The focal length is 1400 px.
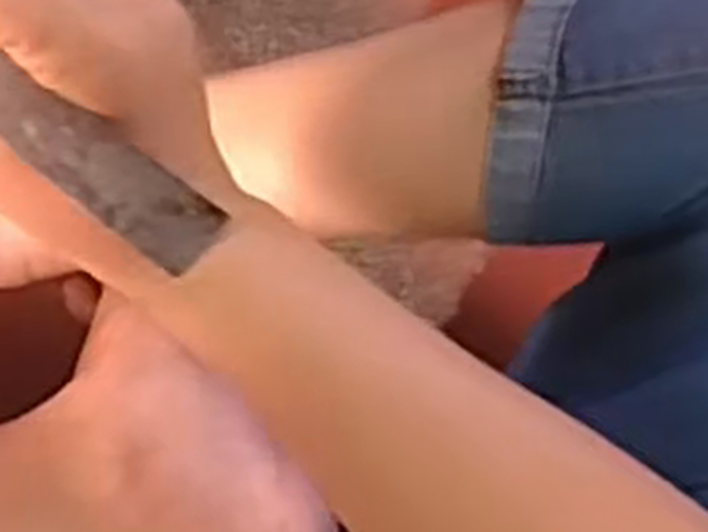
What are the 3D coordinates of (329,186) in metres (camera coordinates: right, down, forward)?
(-0.009, -0.027, 0.485)

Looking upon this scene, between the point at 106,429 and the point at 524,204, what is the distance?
0.525 ft

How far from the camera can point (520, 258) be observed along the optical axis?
608mm

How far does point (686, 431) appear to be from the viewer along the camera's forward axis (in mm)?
433

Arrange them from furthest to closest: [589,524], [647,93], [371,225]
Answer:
[371,225] → [647,93] → [589,524]

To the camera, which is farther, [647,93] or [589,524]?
[647,93]

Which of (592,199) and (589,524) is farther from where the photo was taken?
(592,199)

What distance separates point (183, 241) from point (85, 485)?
152 mm

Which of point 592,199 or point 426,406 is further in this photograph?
point 592,199

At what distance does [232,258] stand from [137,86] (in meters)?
0.06

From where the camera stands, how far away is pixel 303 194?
0.49m

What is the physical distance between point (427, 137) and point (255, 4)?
0.498 ft

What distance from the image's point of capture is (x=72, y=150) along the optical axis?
14.19 inches

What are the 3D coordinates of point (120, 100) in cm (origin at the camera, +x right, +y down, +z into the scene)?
(-6.1, -4.3, 36.2)

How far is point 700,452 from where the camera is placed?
433 millimetres

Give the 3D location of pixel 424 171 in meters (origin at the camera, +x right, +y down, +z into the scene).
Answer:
(0.024, -0.032, 0.479)

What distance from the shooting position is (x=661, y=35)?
439 mm

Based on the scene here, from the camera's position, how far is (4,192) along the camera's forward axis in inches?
14.86

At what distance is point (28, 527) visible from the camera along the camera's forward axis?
0.46 meters

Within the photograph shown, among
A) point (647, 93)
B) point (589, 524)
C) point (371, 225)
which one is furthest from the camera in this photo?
point (371, 225)

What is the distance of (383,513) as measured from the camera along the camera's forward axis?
389 millimetres

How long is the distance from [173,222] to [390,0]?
0.27 meters

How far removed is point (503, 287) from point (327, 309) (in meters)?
0.23
